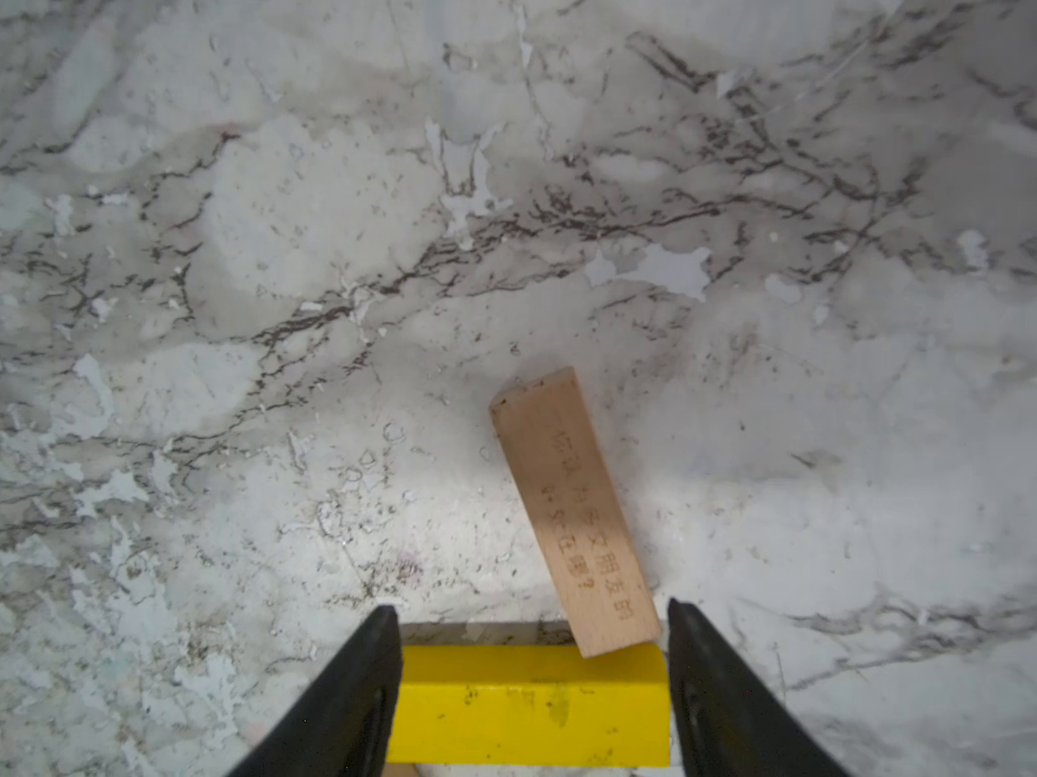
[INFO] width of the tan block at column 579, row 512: 24 millimetres
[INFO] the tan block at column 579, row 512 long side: 77 millimetres
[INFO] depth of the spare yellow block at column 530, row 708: 132 millimetres
